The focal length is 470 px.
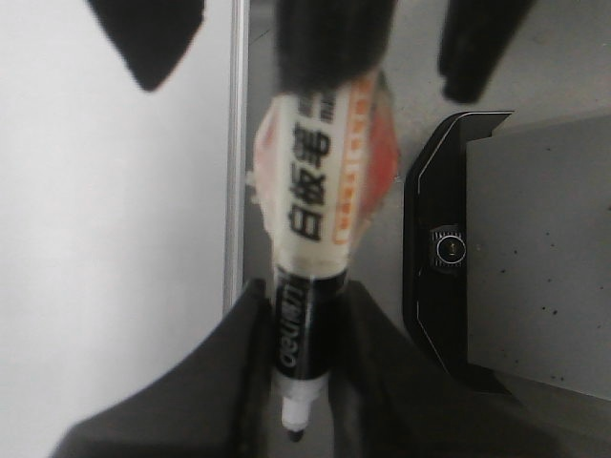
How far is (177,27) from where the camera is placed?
0.090 meters

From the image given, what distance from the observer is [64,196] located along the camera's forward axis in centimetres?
26.4

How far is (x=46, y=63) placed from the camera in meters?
0.258

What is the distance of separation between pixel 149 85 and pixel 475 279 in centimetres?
76.4

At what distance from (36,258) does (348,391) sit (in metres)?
0.220

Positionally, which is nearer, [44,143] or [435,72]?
[44,143]

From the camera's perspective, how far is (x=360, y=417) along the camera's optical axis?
8.2 cm

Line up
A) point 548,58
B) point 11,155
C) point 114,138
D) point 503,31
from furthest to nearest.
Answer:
point 548,58, point 114,138, point 11,155, point 503,31

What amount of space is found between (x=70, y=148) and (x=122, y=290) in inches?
3.54

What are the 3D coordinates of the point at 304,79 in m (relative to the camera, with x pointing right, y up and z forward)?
(0.000, 0.020, 0.074)

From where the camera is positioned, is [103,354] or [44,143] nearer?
[44,143]

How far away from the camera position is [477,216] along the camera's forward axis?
780mm

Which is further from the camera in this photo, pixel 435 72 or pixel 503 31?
pixel 435 72

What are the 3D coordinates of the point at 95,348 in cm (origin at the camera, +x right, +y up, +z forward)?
(-12.3, -8.2, 27.5)

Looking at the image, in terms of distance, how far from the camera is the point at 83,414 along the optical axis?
268 mm

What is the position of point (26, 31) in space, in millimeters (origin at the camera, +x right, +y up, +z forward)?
(-148, 93, 250)

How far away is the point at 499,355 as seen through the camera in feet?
2.271

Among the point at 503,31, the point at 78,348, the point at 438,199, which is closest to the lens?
the point at 503,31

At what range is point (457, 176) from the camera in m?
0.867

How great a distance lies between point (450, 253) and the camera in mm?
830

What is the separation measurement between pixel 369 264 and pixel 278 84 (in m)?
0.966

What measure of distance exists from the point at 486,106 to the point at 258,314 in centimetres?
104.0
